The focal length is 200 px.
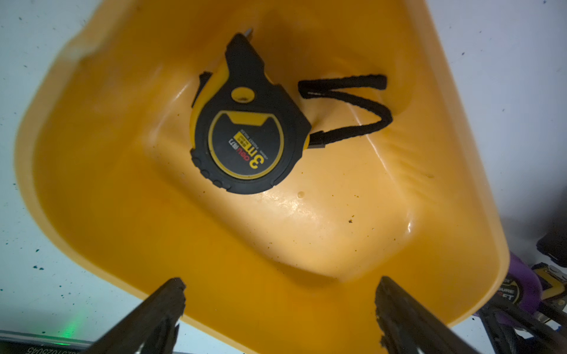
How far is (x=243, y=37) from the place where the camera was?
9.3cm

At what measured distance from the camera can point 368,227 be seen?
0.608 feet

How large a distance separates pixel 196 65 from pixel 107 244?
4.08 inches

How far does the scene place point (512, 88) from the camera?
147mm

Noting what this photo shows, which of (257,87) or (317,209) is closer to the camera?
(257,87)

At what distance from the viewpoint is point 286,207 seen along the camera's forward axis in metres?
0.168

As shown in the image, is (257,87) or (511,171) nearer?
(257,87)

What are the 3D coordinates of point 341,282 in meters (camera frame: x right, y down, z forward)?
(0.063, 0.103, 0.203)

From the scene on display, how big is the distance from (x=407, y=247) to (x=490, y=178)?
0.312 feet

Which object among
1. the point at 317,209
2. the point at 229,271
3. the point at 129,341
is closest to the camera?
the point at 129,341

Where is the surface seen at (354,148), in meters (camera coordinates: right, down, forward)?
(0.057, -0.019, 0.152)

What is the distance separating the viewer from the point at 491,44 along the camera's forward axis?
13.3 centimetres

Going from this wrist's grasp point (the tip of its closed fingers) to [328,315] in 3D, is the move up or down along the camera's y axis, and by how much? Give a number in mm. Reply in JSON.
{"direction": "down", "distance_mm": 72}

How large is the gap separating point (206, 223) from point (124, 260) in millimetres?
57

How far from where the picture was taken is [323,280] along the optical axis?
0.668 ft

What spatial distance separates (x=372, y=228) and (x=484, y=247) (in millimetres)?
73

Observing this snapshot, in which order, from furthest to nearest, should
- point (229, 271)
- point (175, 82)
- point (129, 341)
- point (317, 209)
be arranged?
point (317, 209), point (229, 271), point (175, 82), point (129, 341)

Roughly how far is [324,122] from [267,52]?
0.187 feet

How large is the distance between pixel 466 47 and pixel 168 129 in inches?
8.14

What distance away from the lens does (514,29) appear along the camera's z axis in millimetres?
131

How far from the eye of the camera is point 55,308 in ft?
0.631

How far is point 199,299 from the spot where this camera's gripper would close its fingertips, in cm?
5.9

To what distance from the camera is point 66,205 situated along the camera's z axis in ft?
0.302

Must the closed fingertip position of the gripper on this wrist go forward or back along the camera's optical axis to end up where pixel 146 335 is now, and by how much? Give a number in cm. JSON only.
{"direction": "back", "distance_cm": 2.7}

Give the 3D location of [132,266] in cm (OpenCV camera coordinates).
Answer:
(-7.7, 4.4, 10.3)

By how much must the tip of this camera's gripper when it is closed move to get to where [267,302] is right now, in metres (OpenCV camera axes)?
(-0.011, 0.046, 0.064)

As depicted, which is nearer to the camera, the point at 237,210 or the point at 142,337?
the point at 142,337
